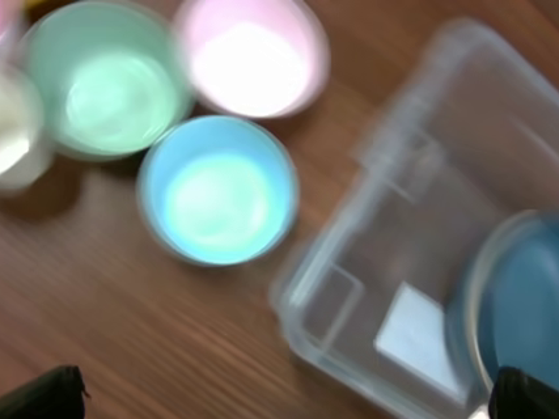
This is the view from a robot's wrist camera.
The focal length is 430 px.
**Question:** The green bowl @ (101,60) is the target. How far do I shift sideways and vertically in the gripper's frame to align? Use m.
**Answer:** Left 0.162 m; up 0.048 m.

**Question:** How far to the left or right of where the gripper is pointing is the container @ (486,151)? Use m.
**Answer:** Right 0.193 m.

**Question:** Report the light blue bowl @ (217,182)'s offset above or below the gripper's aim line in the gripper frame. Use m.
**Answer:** Down 0.052 m.

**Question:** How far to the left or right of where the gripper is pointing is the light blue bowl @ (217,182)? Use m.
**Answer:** Left 0.065 m.

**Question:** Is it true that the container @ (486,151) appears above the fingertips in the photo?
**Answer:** Yes.

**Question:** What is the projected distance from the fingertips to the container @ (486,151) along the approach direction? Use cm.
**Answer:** 34.2 cm.

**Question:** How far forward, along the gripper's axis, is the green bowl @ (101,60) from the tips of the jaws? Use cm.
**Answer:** 32.1 cm.

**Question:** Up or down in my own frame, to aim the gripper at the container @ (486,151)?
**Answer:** Down.

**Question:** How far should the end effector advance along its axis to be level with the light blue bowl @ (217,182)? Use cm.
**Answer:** 29.3 cm.

